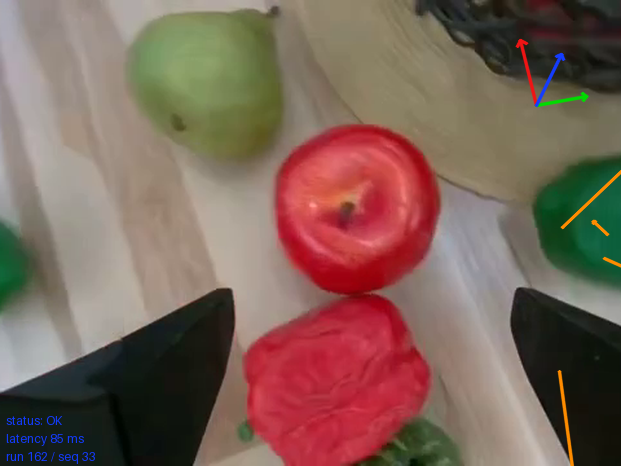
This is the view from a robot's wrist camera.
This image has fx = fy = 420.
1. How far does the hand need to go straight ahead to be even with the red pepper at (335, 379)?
about 4.5 centimeters
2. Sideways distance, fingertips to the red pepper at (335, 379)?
left 0.9 centimeters
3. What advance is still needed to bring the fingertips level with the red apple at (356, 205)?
about 7.4 centimeters
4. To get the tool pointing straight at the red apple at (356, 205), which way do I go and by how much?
left 0.1 centimeters, up 0.5 centimeters
